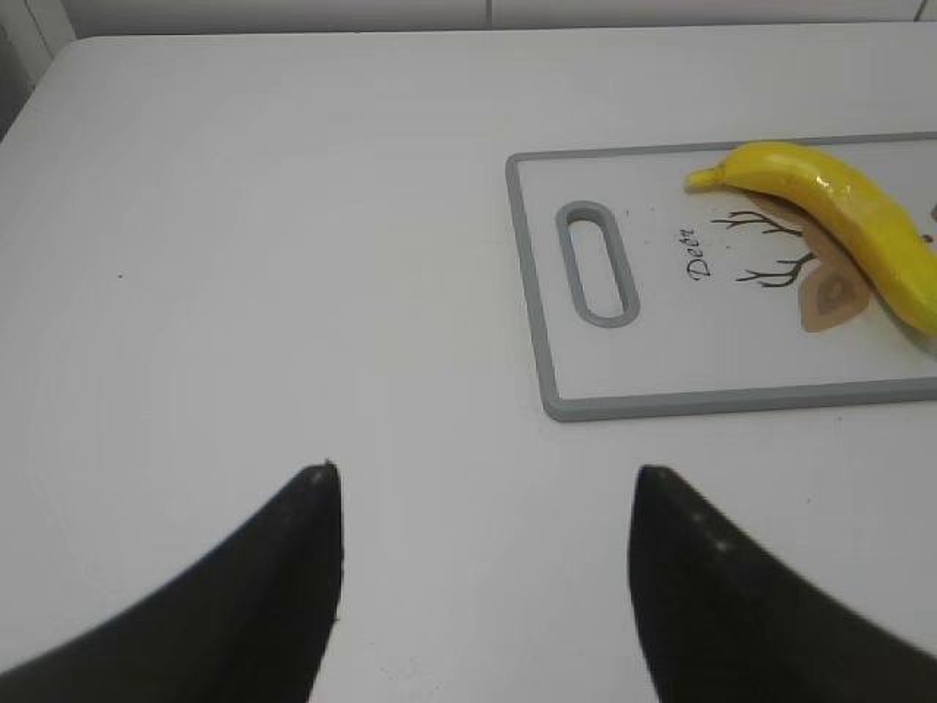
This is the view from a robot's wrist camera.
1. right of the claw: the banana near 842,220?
yes
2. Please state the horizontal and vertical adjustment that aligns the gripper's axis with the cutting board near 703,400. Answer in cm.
12.2 centimetres to the right; 10.0 centimetres down
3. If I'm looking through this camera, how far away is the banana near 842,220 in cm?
roughly 45.3 centimetres
